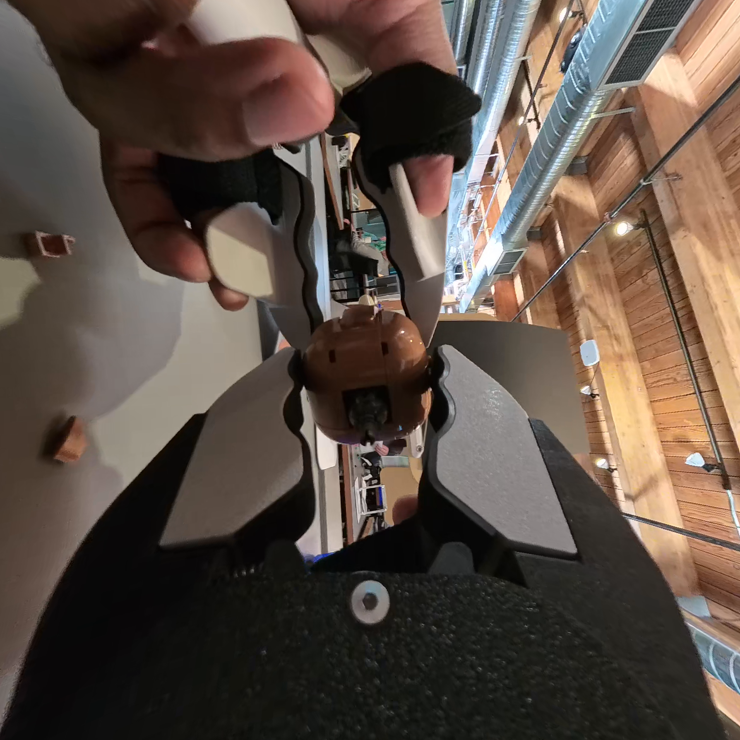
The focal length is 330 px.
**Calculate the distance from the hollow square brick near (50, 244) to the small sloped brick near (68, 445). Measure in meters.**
0.073 meters

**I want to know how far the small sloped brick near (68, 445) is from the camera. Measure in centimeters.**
11.7 centimeters

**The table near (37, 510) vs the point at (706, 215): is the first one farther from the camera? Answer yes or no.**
no

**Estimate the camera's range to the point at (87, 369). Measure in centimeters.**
13.3 centimeters

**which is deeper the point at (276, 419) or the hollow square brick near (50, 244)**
the hollow square brick near (50, 244)

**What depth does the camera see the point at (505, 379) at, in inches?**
26.9 inches

